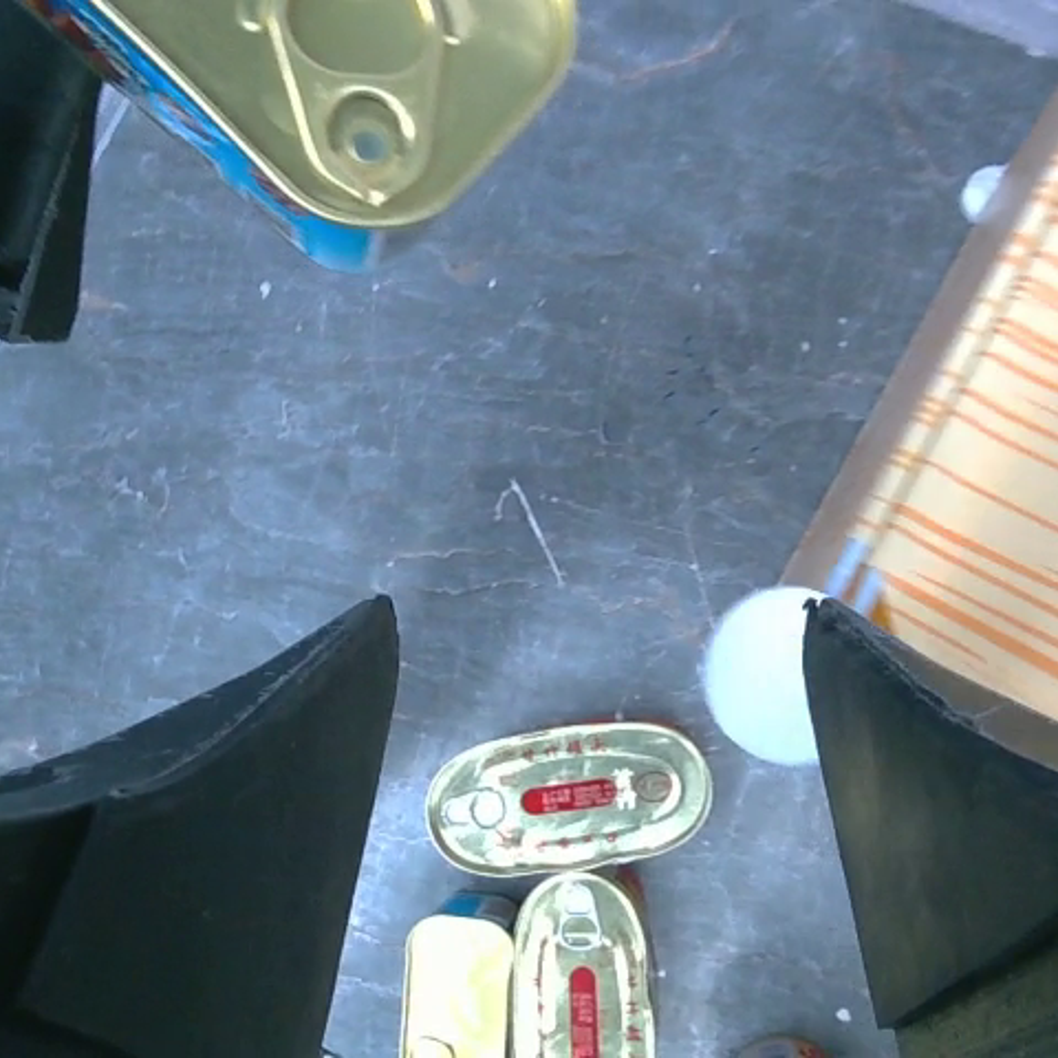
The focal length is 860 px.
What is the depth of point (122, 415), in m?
0.53
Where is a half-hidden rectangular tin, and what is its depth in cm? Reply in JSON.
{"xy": [459, 948], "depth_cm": 42.5}
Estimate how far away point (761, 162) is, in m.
0.52
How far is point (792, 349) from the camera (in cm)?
50.0
